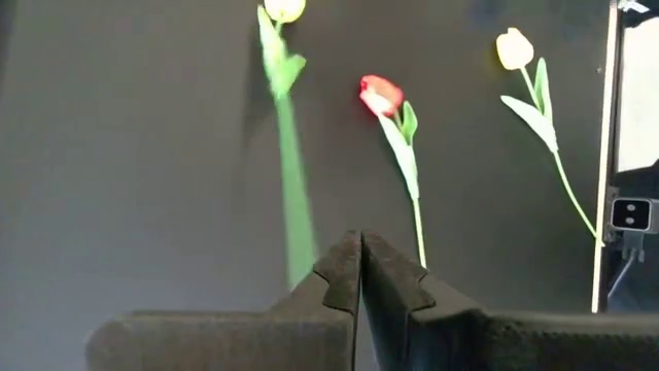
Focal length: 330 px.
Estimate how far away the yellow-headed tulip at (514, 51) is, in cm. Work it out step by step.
Real size ≈ 4.7 cm
Endpoints: (502, 35), (525, 65)
Size in the image = √((525 − 502)² + (65 − 35)²) = 38 px
Depth = focal length × real size ÷ size in the image = 330 × 4.7 ÷ 38 = 40.8 cm
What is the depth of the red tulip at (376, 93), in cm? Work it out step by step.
Real size ≈ 4.6 cm
Endpoints: (360, 81), (397, 108)
Size in the image = √((397 − 360)² + (108 − 81)²) = 46 px
Depth = focal length × real size ÷ size in the image = 330 × 4.6 ÷ 46 = 33.0 cm
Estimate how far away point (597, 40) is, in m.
0.489
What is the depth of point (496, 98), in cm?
41.5
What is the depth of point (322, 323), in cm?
3.5
